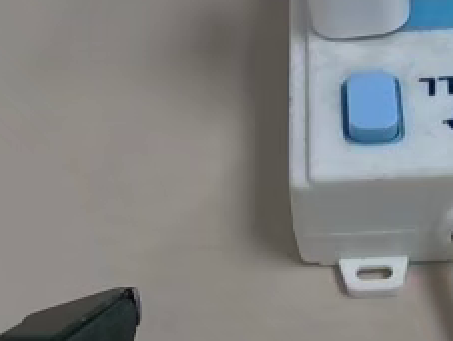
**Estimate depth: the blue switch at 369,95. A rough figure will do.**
7 in

